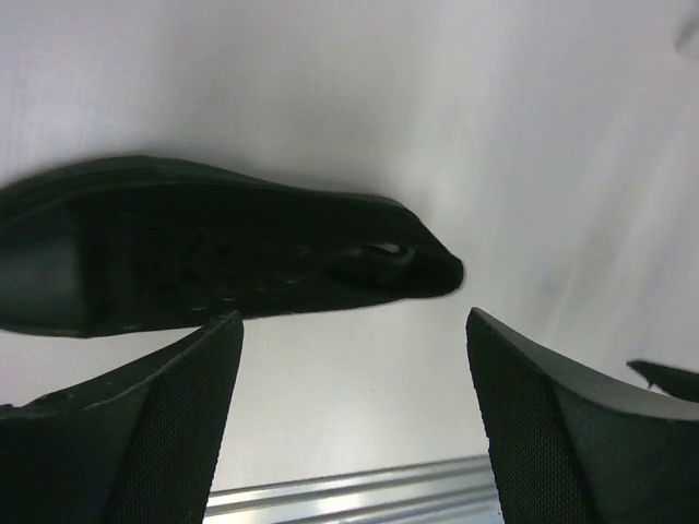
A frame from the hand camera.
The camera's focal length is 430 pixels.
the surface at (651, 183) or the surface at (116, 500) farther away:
the surface at (651, 183)
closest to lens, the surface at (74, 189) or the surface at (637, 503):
the surface at (637, 503)
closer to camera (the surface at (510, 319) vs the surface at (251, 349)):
the surface at (251, 349)
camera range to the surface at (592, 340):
0.472 meters
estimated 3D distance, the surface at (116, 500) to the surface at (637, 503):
0.083 meters
